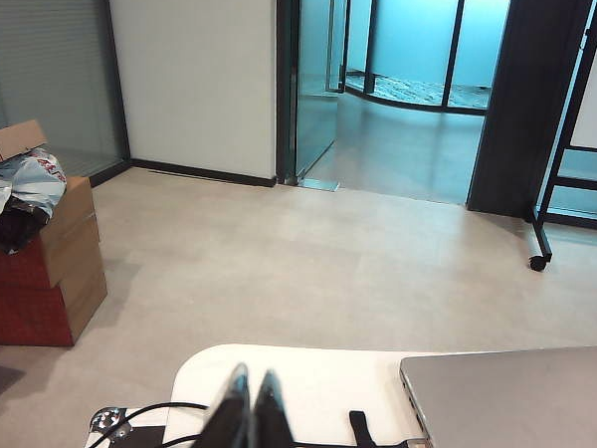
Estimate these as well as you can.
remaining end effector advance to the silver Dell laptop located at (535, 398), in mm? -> 193 millimeters
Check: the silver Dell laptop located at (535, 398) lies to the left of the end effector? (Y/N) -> N
